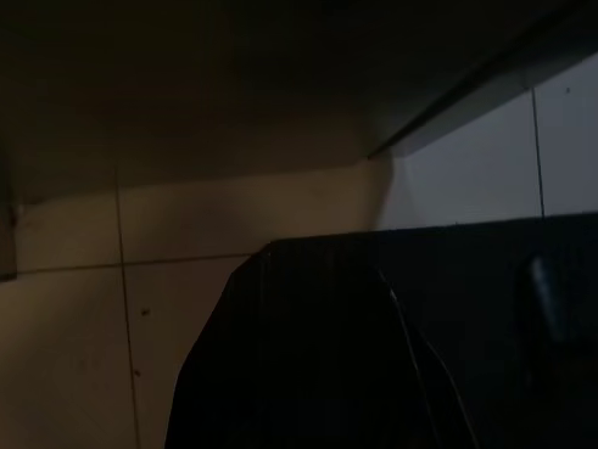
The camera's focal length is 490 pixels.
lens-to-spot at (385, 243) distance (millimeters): 670
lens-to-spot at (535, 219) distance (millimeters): 677
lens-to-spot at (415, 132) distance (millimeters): 459
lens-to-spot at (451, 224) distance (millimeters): 675
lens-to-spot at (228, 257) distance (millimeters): 663
